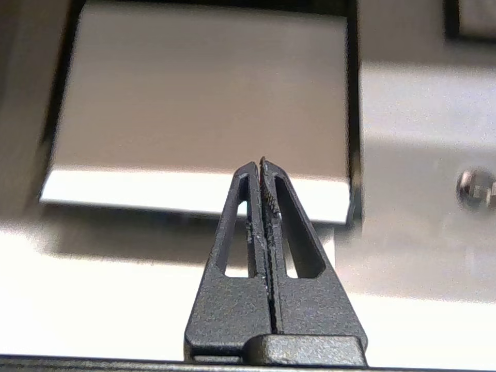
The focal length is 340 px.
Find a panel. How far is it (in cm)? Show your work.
Position in the image: (204, 93)
Edge pixels: (64, 105), (347, 112)
Size in the image = √((347 − 64)² + (112 − 105)²) = 283 px
Real size ≈ 20.2 cm
Distance = focal length × real size ÷ size in the image = 340 × 20.2 ÷ 283 = 24.3 cm
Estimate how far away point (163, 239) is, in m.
0.281
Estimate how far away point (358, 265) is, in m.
0.421
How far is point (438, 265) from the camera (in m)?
0.426
